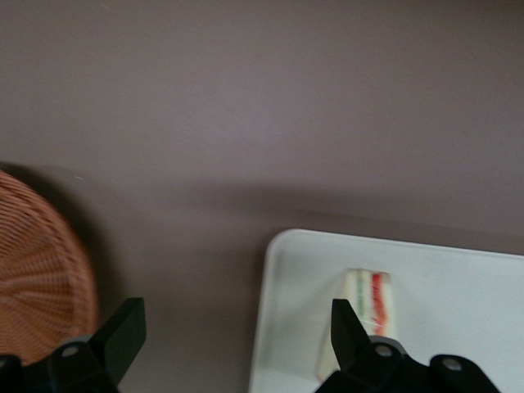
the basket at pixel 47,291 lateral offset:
left by 9 in
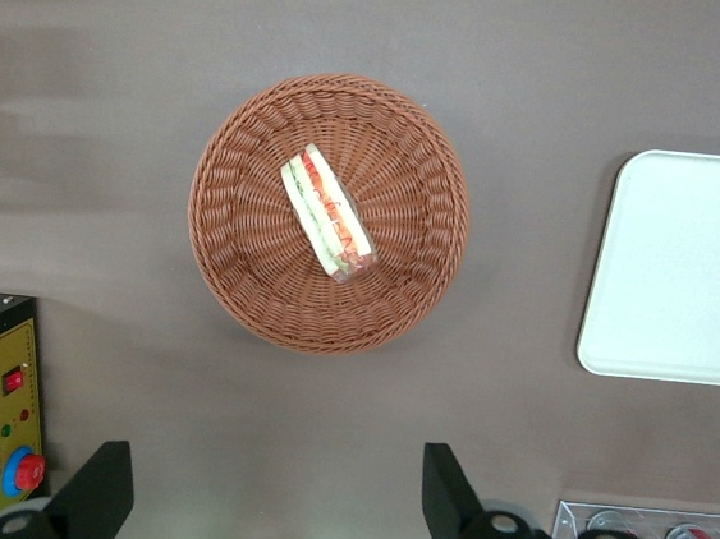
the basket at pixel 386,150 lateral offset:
right by 4 in
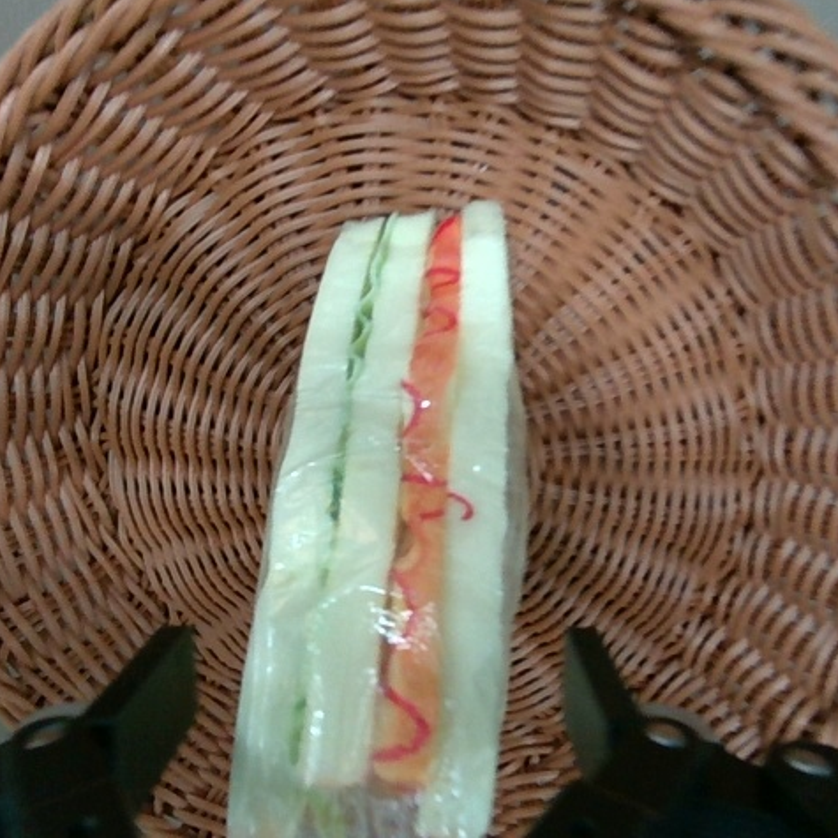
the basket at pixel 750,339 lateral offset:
right by 4 in
